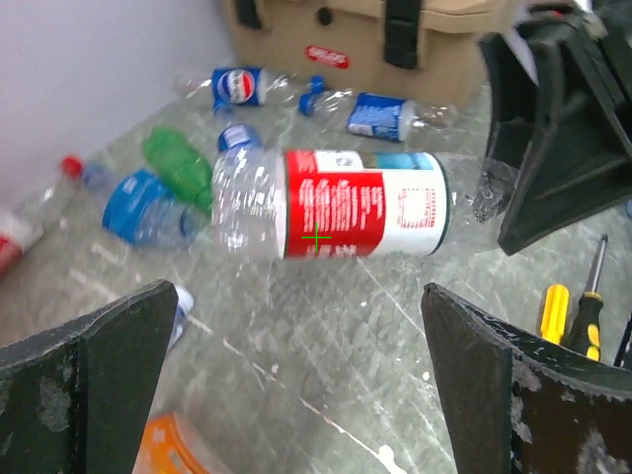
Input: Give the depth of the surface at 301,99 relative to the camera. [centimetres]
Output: Approximately 65.8 cm.
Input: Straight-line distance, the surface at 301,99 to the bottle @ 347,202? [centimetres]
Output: Approximately 47.7 cm.
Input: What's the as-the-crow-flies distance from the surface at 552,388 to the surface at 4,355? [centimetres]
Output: Approximately 9.9 cm.
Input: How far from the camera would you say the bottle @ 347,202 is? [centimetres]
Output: Approximately 22.4 cm.
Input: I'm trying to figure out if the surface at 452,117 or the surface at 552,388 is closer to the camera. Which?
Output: The surface at 552,388.
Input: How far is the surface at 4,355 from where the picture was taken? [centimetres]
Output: Approximately 8.1 cm.
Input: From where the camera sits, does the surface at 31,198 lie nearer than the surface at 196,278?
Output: Nope.
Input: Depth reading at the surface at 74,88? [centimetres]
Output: Approximately 58.5 cm.
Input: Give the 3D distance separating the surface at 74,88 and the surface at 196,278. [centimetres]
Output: Approximately 33.7 cm.
